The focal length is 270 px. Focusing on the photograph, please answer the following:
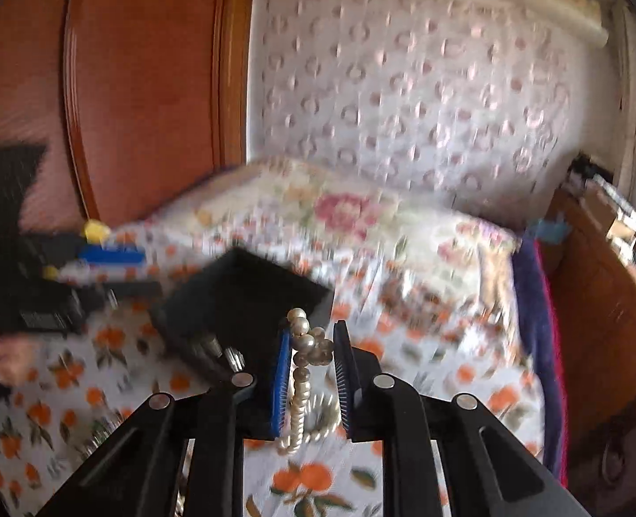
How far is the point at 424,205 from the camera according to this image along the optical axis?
3.813 feet

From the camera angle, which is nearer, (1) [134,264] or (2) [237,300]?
(1) [134,264]

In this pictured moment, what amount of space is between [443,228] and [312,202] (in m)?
0.552

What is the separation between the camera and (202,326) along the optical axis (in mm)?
260

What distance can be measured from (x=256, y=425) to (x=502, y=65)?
6.692 ft

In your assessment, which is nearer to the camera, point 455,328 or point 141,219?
point 455,328

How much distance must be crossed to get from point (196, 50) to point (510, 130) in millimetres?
1851

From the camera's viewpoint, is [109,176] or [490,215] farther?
[490,215]

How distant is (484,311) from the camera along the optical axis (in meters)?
0.618

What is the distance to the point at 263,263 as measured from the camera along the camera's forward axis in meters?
0.278

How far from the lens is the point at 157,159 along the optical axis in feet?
2.919

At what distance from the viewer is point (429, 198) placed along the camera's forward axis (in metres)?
1.857

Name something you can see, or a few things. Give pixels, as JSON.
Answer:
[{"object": "pearl necklace", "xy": [303, 361]}]

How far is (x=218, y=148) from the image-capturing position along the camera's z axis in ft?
3.950

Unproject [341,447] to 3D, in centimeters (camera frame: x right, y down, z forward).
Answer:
(2.0, 15.3, 18.1)

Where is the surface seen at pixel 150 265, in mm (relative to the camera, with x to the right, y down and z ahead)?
(-235, 10, 330)

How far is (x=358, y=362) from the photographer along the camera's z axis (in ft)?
0.296

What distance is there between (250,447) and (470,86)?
1.979 metres
